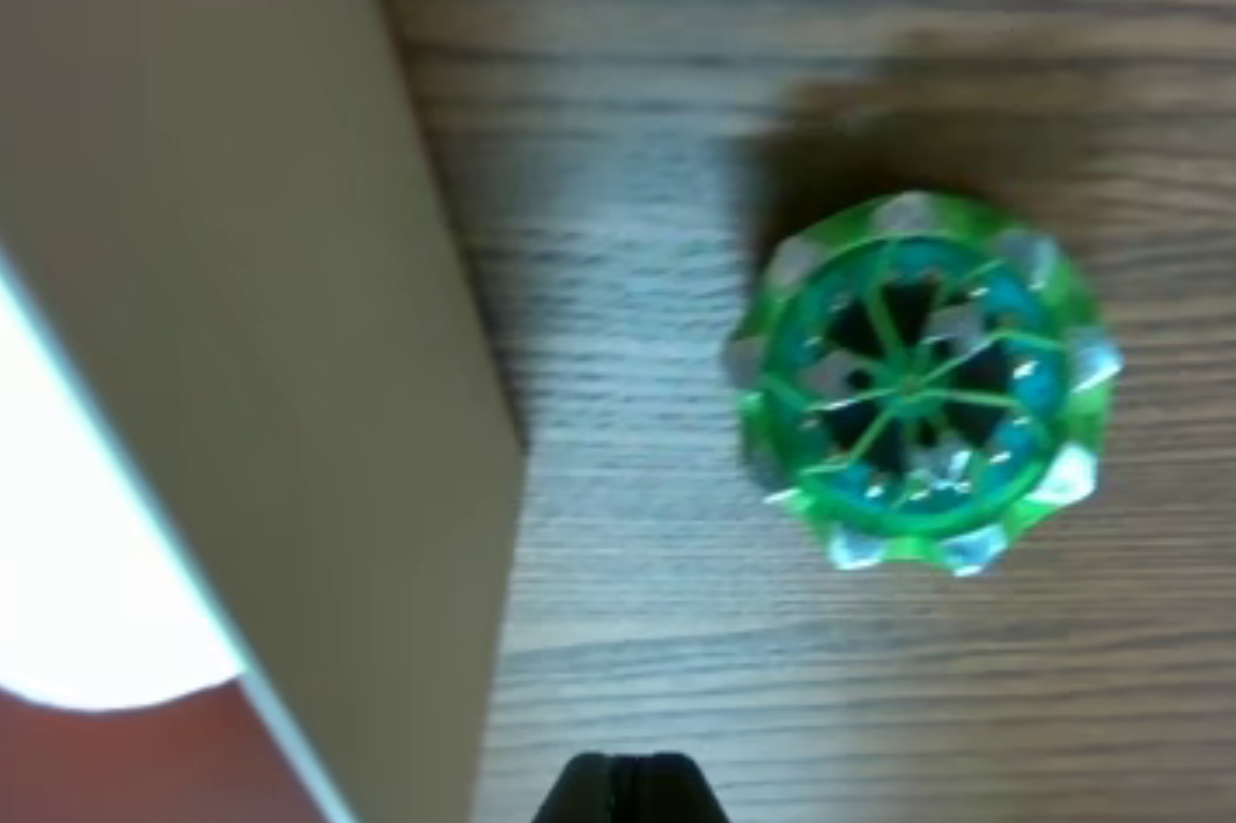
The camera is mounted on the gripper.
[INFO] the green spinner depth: 149mm
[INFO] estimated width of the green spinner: 50mm
